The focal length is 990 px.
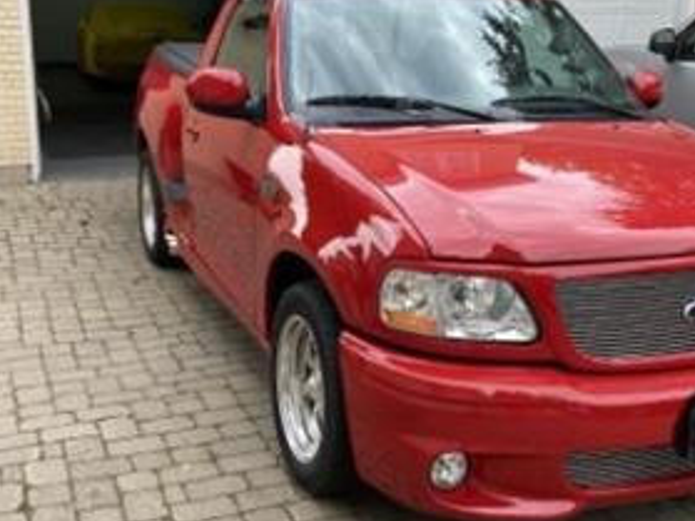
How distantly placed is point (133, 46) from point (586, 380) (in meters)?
12.7

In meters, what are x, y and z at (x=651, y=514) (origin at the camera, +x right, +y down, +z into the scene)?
(1.05, 0.88, 3.39)

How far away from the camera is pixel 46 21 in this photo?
1777cm

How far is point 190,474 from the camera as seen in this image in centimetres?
374

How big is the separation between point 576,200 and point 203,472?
5.74ft

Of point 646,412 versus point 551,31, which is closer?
point 646,412

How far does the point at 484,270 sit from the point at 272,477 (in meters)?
1.38

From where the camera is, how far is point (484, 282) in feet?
9.05

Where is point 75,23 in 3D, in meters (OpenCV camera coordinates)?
(-4.79, -4.20, 17.96)

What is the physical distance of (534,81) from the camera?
161 inches

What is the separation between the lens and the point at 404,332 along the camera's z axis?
9.39 ft

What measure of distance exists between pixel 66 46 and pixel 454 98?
1528 centimetres

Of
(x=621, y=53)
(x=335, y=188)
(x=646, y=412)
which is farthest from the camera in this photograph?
(x=621, y=53)

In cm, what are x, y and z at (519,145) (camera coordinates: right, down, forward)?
(60, -40, 345)

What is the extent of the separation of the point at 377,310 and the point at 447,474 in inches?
20.1

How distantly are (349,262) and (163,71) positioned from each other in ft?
11.3

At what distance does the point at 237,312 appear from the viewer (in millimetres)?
4234

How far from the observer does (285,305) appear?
11.5 feet

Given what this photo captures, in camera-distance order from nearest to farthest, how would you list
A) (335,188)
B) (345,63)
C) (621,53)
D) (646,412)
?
1. (646,412)
2. (335,188)
3. (345,63)
4. (621,53)

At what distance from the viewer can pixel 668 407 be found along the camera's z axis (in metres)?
2.72

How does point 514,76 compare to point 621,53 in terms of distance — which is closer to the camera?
point 514,76

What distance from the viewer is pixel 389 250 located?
9.39ft
